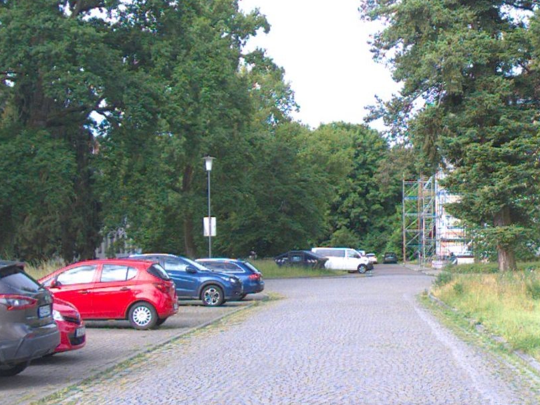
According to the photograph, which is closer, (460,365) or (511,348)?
(460,365)

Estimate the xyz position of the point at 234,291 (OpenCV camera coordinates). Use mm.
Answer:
(-1117, 2660, 34370)

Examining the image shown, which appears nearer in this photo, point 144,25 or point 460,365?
point 460,365

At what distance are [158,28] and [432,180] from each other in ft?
67.1

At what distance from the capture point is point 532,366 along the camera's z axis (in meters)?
14.7

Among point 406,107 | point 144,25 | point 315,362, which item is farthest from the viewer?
point 144,25

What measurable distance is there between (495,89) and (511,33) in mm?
3504

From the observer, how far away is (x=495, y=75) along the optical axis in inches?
1811

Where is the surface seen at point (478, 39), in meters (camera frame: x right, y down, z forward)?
(8.57, -6.40, 44.08)

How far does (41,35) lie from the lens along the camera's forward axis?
5172 centimetres

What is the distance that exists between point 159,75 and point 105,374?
130 ft

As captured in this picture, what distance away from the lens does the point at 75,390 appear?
14149 millimetres

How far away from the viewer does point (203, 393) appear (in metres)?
12.5

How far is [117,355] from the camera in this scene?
18741mm

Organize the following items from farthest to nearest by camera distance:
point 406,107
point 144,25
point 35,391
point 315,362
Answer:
1. point 144,25
2. point 406,107
3. point 315,362
4. point 35,391

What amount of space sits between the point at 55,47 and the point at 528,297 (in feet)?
98.0

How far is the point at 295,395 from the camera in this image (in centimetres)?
1198

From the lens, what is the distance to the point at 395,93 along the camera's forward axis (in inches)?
1871

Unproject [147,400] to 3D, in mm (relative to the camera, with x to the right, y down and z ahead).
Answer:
(-1382, 2140, 12407)

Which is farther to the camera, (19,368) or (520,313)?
(520,313)

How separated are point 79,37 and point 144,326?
28700 mm

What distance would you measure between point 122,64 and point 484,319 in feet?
149

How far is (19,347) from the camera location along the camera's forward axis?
13.8 meters
